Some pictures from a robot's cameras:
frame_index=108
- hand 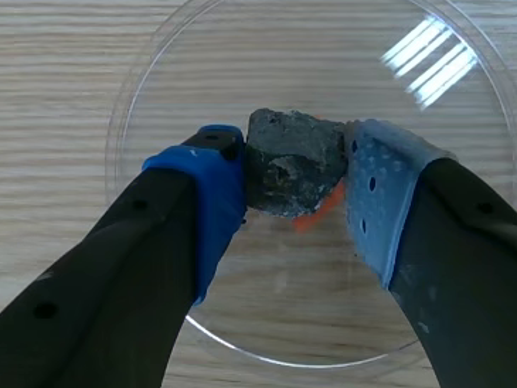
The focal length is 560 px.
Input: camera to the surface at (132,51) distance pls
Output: 0.138 m
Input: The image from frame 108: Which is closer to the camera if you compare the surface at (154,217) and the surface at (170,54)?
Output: The surface at (154,217)
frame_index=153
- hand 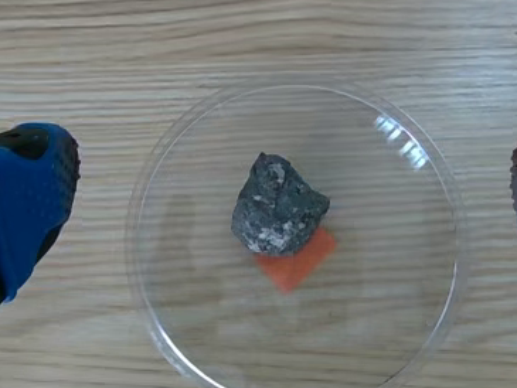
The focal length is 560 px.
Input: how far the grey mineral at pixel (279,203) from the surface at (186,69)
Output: 0.054 m
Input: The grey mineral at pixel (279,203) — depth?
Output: 0.157 m
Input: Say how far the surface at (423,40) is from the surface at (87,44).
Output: 0.108 m
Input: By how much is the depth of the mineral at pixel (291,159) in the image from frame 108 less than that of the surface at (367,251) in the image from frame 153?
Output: 0.026 m
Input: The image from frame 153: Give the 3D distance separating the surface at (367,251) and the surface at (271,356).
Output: 0.040 m
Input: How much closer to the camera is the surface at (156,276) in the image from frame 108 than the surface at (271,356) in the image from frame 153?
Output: 0.062 m
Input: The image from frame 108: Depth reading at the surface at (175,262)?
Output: 0.109 m
